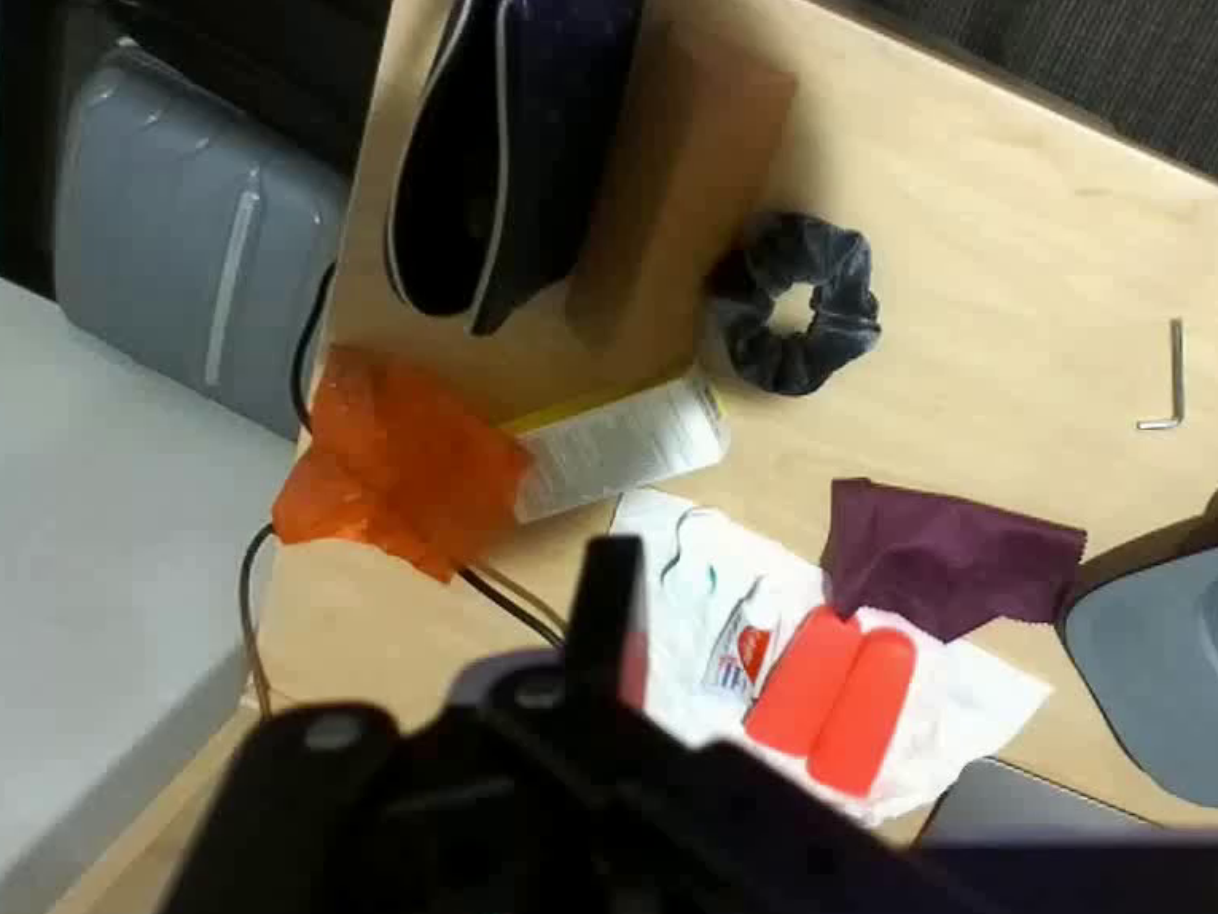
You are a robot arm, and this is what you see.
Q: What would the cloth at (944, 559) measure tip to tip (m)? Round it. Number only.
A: 0.14
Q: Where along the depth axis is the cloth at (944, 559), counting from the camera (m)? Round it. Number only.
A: 0.63
